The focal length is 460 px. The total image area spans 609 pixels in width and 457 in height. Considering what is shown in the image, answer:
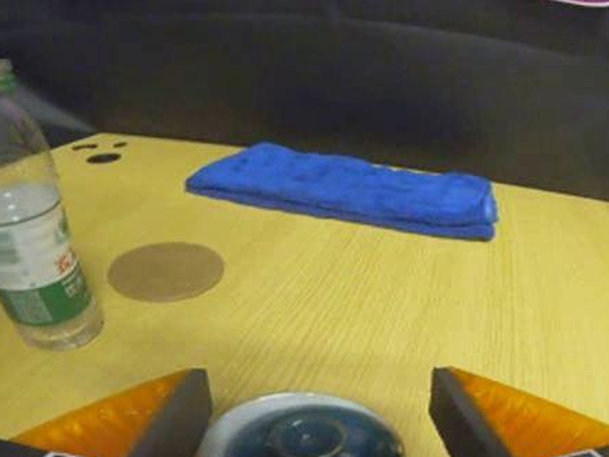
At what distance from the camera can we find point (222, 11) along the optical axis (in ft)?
1.773

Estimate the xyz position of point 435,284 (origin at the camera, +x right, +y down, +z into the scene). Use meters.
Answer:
(0.117, 0.057, 0.381)

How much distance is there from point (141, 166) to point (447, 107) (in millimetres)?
453

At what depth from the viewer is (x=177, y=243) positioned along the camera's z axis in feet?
1.435

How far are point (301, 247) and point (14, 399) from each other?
30.2cm

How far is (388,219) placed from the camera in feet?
1.560

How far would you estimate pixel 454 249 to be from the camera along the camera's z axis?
0.435 meters

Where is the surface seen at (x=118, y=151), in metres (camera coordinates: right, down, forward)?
(-0.319, -0.147, 0.699)

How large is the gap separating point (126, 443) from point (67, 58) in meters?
0.766

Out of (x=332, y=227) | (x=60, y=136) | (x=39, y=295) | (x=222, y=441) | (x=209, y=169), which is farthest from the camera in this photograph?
(x=60, y=136)

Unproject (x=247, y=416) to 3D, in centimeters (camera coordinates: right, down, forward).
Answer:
(-2.9, 10.6, 20.1)

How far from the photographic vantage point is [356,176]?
54.7 cm

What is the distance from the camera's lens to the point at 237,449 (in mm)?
181

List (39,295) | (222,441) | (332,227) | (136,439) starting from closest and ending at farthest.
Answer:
(136,439)
(222,441)
(39,295)
(332,227)

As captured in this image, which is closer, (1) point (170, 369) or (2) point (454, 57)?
(1) point (170, 369)

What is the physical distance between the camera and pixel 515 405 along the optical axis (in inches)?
4.40

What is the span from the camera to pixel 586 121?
0.503 metres

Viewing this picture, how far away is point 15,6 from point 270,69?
51.8 cm

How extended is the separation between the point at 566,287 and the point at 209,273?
339 millimetres

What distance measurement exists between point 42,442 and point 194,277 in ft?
0.976

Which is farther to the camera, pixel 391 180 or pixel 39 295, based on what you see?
pixel 391 180

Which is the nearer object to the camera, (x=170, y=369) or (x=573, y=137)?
(x=170, y=369)

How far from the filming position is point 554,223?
1.627 feet
